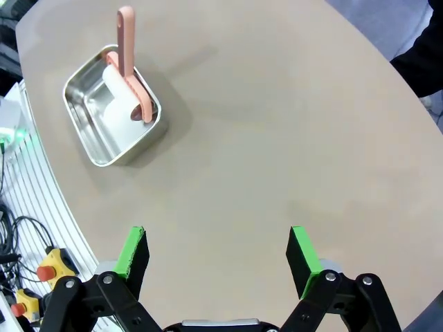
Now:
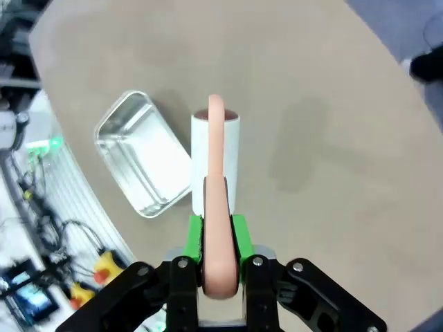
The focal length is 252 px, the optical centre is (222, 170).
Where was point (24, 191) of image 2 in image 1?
out of view
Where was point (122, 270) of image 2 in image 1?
[70, 270]
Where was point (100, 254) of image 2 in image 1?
[48, 252]
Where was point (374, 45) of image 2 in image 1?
[332, 19]
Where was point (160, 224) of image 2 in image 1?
[114, 190]
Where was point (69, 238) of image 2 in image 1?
[19, 238]
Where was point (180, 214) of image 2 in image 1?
[137, 175]
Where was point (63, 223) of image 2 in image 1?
[15, 221]
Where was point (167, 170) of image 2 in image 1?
[128, 129]
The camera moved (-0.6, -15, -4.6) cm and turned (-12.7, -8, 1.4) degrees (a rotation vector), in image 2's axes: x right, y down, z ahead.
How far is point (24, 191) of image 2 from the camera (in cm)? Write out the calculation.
Same point in image 1: out of view, so can't triangulate
Depth ~ 73.8 cm
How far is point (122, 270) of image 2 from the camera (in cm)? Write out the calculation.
Same point in image 1: (70, 270)
Lens distortion: too large to triangulate
Depth ~ 63.1 cm
